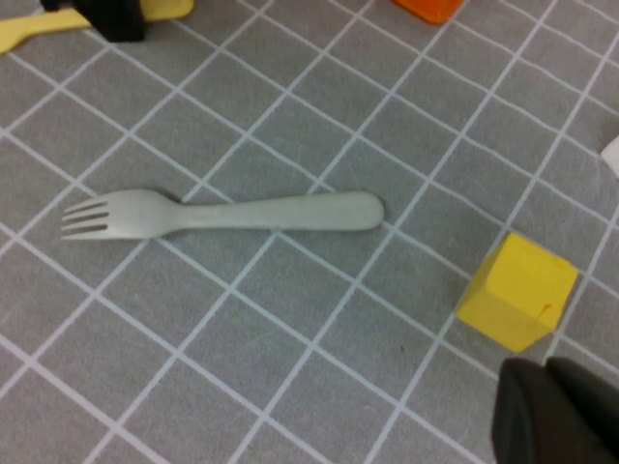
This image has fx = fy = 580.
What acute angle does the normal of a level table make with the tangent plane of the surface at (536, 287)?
88°

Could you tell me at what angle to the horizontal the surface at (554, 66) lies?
0°

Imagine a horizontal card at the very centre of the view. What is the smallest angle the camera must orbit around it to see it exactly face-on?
28°

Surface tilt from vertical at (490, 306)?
2°

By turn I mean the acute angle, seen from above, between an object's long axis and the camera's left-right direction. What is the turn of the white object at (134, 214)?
6°

